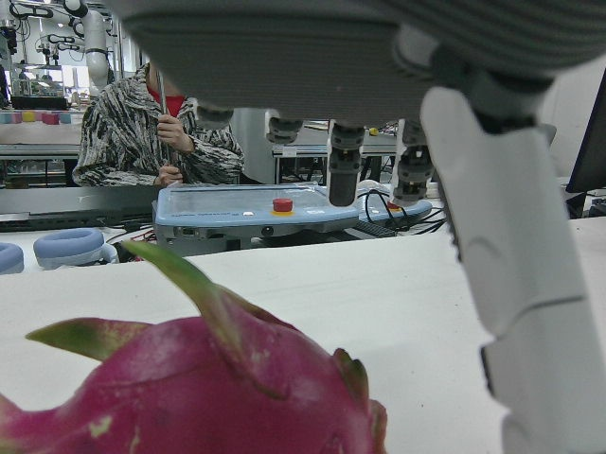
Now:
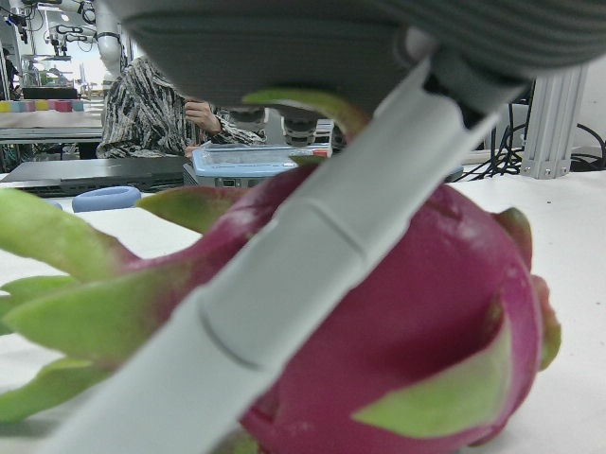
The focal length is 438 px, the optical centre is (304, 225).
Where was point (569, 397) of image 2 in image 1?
out of view
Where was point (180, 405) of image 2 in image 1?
out of view
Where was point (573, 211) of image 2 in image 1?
hidden
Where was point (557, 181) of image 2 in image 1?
hidden
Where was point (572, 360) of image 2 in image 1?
out of view
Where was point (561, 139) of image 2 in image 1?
hidden
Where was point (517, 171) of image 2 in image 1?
hidden
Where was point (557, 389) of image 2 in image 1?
out of view
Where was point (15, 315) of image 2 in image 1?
out of view
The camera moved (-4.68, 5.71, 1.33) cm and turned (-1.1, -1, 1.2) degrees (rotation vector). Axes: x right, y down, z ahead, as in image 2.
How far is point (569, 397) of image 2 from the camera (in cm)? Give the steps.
Match in image 1: out of view, so can't triangulate
Depth by eye: about 18.5 cm
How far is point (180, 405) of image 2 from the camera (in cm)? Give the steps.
Match in image 1: out of view, so can't triangulate
Depth by eye: about 6.5 cm
